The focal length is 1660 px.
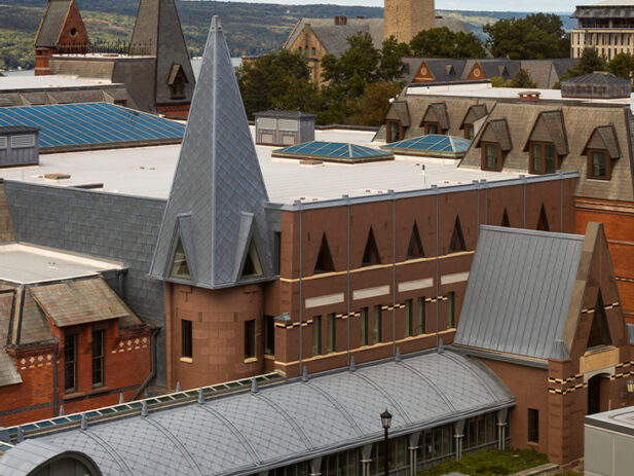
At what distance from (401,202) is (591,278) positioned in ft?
24.6

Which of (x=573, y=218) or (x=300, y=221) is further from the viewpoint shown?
(x=573, y=218)

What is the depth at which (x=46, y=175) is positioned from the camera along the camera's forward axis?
7113cm

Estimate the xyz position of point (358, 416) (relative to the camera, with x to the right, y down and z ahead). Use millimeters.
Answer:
(1393, 6107, 57084)

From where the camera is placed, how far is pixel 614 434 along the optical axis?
40249 mm

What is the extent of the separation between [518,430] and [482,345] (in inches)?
142

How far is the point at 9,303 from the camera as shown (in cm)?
5707

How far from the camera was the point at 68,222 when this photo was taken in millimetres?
64511

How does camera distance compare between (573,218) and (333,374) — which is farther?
(573,218)

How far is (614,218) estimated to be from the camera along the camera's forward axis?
2787 inches

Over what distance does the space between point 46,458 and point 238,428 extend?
9.40 meters

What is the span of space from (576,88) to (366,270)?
2331 cm

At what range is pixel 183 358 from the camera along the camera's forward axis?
59.5 metres

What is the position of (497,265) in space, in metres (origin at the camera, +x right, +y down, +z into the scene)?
(7.00, 1.08, 65.35)

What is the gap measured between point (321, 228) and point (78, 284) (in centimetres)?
891

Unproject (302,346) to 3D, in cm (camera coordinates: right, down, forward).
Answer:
(-52, 389, 5960)

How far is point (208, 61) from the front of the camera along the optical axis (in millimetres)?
59407

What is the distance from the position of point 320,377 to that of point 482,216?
11.6m

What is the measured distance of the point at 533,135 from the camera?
72228 mm

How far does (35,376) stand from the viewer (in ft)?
187
